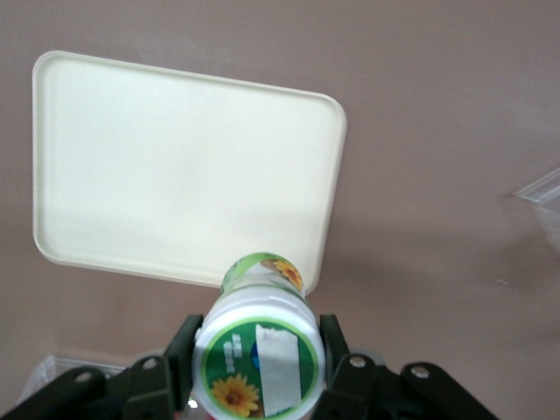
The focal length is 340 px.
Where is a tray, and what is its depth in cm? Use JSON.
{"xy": [184, 166], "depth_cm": 43.2}
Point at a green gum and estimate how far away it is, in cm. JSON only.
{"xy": [259, 346], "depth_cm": 12.9}
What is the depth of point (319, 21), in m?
0.397
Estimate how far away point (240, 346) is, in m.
0.128
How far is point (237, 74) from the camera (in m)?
0.409
